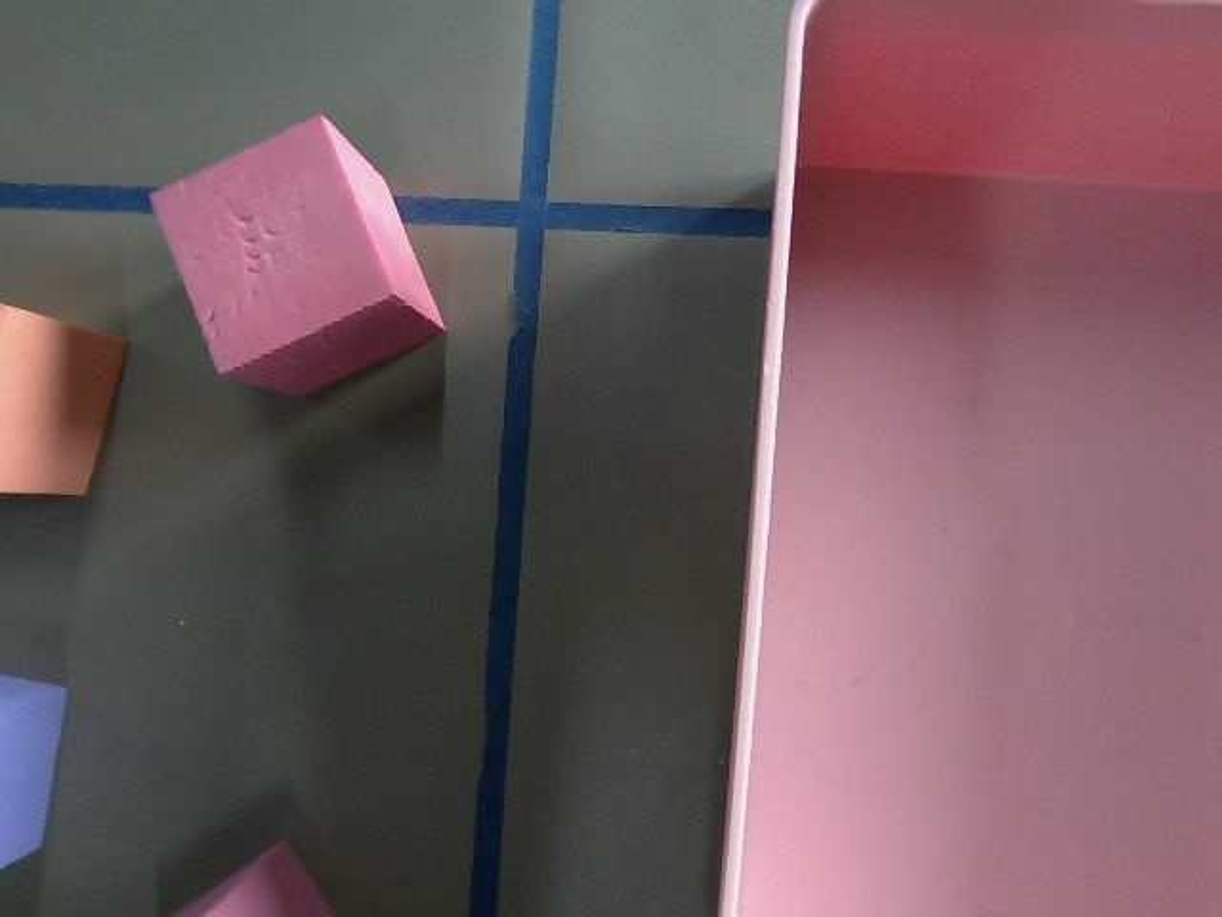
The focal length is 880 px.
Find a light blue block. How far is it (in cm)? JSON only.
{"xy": [31, 705], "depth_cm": 31.0}
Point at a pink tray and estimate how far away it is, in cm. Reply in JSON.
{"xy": [978, 734], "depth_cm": 30.2}
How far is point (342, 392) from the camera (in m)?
0.33
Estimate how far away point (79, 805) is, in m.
0.33
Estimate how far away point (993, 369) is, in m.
0.31
